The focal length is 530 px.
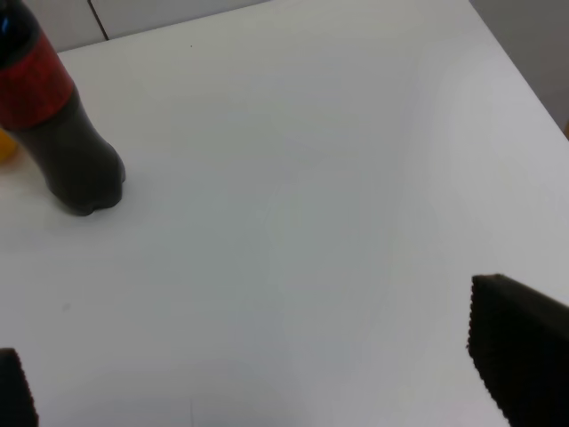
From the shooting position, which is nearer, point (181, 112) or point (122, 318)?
point (122, 318)

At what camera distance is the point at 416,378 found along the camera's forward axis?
33.2 cm

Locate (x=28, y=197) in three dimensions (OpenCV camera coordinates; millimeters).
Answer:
(-216, -16, 460)

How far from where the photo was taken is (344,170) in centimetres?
44.1

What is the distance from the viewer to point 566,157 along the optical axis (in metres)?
0.425

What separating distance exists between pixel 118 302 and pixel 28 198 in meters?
0.143

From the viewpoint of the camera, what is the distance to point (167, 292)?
0.388 m

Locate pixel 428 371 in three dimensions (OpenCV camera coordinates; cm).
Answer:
(9.0, 9.5, 33.3)

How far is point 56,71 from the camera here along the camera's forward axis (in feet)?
1.148

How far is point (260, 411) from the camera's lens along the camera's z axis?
330 millimetres

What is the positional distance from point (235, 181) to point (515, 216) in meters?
0.218

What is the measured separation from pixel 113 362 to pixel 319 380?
0.453 feet

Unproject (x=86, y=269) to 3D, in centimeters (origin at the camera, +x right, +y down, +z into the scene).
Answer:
(-14.8, 4.0, 40.9)

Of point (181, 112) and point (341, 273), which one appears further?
point (181, 112)

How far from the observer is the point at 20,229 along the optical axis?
44.0cm

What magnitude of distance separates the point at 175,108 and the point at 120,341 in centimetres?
23.4

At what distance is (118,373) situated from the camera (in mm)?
356

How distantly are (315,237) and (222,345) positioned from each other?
10.6 centimetres

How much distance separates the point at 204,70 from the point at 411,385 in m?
0.363

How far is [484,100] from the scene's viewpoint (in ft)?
1.547
